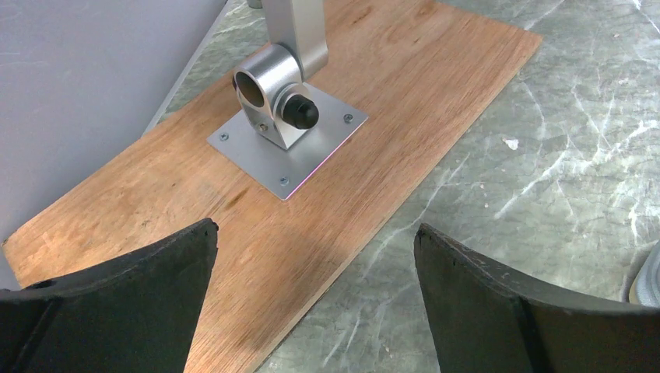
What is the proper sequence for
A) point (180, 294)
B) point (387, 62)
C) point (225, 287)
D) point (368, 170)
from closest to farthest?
point (180, 294) → point (225, 287) → point (368, 170) → point (387, 62)

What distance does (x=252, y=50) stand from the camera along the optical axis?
37.0cm

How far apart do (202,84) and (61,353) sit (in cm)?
32.9

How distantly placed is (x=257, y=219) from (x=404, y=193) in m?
0.108

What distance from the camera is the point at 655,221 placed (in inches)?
8.50

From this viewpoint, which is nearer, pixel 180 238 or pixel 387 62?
pixel 180 238

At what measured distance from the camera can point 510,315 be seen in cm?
7.0

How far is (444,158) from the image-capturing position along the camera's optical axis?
263 mm

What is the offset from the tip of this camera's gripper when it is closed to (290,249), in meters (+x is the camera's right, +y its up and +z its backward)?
(-0.020, -0.024, -0.078)

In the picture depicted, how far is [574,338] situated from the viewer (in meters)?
0.052

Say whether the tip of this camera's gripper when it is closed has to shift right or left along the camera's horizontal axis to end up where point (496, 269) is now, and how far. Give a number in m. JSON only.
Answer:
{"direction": "right", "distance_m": 0.052}

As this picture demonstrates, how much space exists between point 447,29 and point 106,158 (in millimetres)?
355

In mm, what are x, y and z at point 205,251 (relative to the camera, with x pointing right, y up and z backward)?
(-50, -25, -135)

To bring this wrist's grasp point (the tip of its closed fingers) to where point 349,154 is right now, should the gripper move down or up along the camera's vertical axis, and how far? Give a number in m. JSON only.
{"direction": "up", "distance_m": 0.044}

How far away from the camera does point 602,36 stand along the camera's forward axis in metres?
0.310

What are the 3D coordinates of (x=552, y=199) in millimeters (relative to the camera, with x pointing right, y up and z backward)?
(157, -8, -233)

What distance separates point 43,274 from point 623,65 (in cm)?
49.6

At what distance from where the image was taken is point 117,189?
0.276 m

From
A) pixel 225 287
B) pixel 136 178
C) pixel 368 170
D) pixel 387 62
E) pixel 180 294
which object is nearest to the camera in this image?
pixel 180 294

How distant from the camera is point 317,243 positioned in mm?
227

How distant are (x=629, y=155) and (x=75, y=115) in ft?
1.463

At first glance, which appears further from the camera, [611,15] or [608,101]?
[611,15]

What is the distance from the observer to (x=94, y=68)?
30.2 centimetres

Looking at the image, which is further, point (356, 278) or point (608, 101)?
point (608, 101)

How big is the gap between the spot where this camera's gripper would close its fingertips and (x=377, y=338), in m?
0.097

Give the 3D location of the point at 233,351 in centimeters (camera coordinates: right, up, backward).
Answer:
(-5.7, -9.7, -19.8)

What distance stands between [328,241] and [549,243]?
0.473 feet
